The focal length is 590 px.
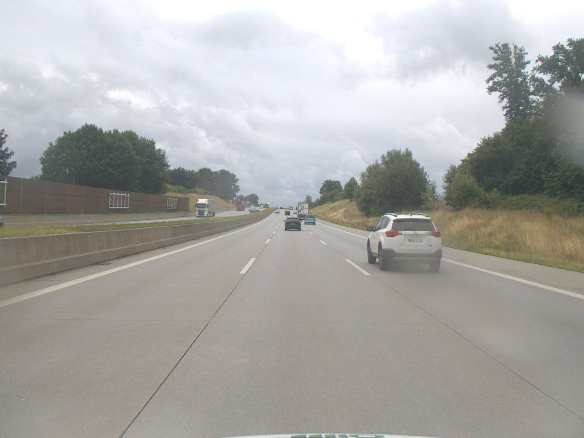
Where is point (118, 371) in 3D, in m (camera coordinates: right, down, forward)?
(-1.71, 1.43, 5.86)

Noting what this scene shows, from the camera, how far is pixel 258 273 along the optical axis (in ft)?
53.0

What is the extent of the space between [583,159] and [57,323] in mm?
64568

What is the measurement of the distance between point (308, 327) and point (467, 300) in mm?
4314

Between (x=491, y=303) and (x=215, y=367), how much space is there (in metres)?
6.67

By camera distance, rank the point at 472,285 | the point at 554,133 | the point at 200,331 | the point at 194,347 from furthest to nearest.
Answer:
the point at 554,133, the point at 472,285, the point at 200,331, the point at 194,347

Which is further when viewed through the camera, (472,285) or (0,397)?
(472,285)

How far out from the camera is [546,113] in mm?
72459

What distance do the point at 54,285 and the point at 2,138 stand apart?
53078 millimetres

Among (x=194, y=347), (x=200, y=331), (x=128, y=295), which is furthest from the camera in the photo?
(x=128, y=295)

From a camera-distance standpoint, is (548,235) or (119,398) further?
(548,235)

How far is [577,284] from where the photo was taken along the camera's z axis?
47.3 ft

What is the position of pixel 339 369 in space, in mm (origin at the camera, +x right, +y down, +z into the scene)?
(491, 1479, 6078)

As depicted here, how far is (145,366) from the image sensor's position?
6102mm

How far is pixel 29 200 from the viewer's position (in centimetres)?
5998

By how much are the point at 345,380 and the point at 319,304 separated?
4985 millimetres

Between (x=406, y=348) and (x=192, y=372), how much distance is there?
266 cm

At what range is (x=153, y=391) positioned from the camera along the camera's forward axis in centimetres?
533

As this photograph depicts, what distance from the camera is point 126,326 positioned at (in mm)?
8416

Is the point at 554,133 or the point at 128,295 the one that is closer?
the point at 128,295

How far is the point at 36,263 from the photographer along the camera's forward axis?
14.7 m

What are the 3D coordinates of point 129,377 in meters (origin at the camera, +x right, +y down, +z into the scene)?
(-1.55, 1.45, 5.67)

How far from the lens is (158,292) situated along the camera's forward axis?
12026mm
